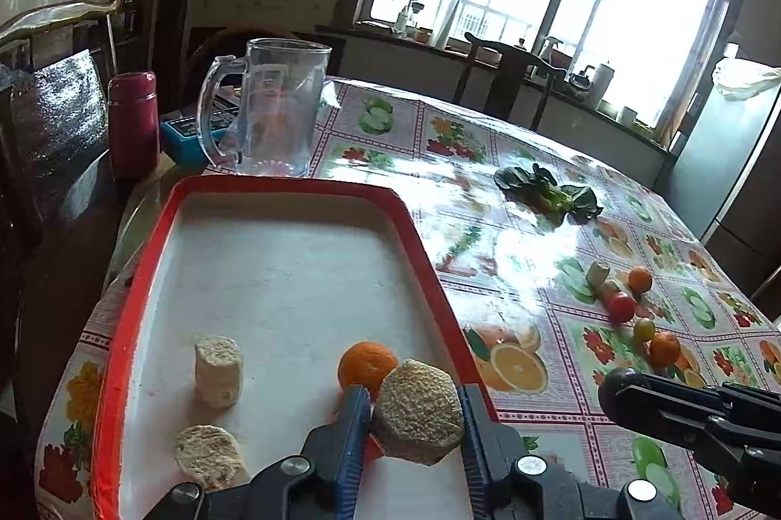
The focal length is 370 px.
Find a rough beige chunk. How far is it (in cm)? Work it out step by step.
Location: (418, 416)
Edges: (409, 460), (432, 366)
Size in pixels = √((432 - 409)² + (460 - 366)²) = 97 px
Physical size ≈ 3.0 cm
Depth = focal length × physical size / size in pixels = 370 × 3.0 / 97 = 11.4 cm
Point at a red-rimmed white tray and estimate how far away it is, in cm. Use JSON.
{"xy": [301, 270], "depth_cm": 27.6}
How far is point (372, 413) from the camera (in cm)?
10.9
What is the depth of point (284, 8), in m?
1.23
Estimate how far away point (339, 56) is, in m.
1.41
